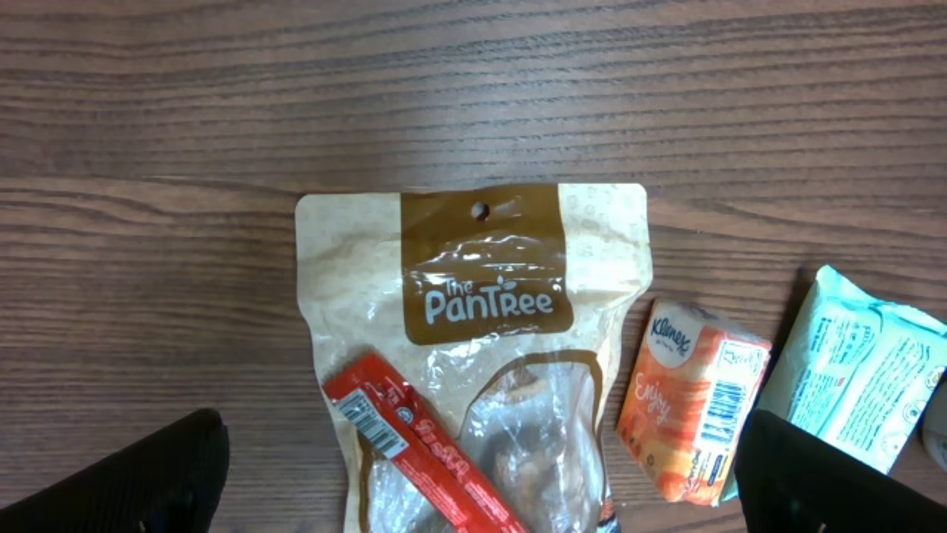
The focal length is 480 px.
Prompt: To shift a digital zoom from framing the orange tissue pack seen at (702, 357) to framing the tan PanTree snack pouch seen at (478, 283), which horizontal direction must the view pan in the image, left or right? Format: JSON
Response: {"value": "left"}

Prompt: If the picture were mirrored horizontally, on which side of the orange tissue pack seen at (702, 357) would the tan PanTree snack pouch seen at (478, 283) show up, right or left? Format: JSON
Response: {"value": "right"}

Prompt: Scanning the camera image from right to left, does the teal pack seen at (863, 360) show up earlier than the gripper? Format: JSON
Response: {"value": "yes"}

